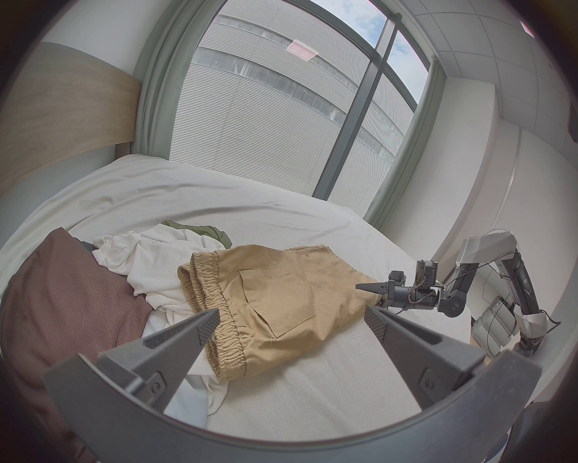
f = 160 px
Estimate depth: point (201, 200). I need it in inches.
Depth: 20.0 inches.

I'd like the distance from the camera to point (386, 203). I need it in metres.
It's 1.685 metres away.

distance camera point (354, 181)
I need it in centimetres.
It's about 150.1 centimetres away.

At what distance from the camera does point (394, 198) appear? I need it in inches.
That's 65.8 inches.

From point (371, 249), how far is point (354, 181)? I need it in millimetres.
Approximately 1004 millimetres.

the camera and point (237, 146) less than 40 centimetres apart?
No.

